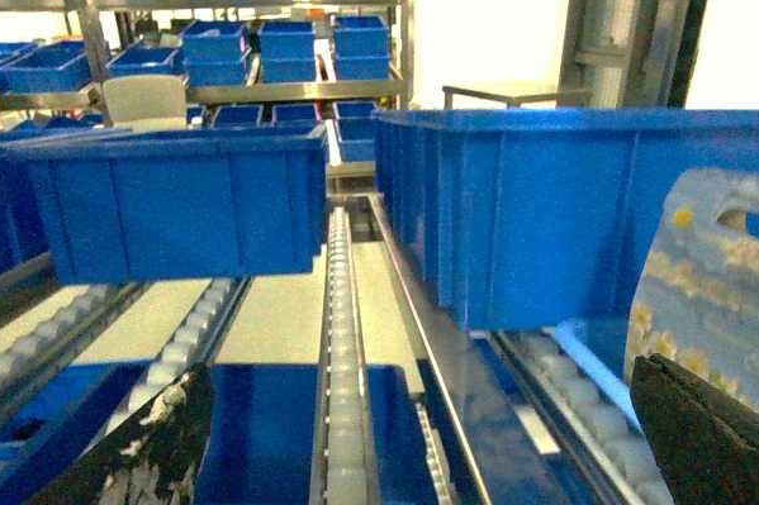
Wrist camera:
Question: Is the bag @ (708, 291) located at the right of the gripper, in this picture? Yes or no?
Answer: Yes

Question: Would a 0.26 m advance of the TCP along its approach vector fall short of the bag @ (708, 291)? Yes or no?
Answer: No

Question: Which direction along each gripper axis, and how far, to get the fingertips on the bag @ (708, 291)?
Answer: Right 0.163 m; down 0.080 m; forward 0.146 m

